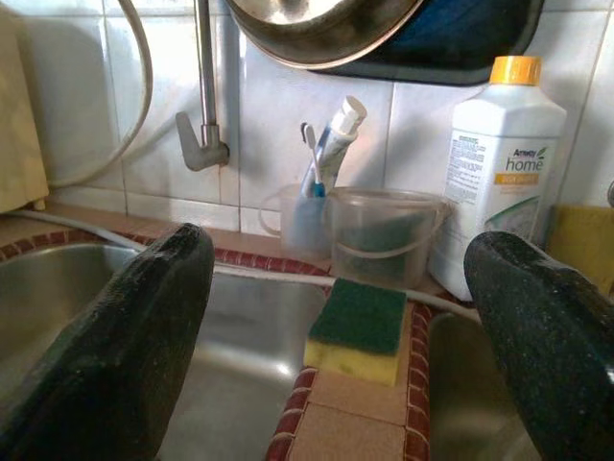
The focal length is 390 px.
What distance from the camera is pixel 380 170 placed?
459 millimetres

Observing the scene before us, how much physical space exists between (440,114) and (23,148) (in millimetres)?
548

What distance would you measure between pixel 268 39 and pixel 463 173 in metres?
0.239

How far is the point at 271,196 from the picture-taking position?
51.0 centimetres

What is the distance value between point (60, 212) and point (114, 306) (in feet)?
1.992

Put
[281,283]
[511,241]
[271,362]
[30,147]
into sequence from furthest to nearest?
[30,147], [271,362], [281,283], [511,241]

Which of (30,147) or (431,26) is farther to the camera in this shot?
(30,147)

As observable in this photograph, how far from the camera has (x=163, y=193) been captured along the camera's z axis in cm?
55.6

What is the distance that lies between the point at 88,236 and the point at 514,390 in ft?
1.798

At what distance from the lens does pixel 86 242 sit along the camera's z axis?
19.89 inches

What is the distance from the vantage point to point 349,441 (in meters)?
0.225

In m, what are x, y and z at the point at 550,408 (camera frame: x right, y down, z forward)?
(0.042, 0.032, 0.066)

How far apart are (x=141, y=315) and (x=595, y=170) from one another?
47.3 centimetres

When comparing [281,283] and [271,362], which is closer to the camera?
[281,283]

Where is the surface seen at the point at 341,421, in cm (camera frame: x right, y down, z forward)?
(2.0, 12.1, 23.9)

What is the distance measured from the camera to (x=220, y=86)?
0.483m

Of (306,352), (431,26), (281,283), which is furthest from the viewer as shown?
(281,283)

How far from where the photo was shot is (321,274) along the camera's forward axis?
427 millimetres

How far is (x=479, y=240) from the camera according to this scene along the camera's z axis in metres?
0.092

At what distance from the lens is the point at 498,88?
13.26 inches

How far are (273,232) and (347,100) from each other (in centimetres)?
21.6

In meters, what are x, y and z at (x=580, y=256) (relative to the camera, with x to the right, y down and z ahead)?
(0.282, 0.032, 0.397)

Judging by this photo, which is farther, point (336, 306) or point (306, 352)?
point (336, 306)
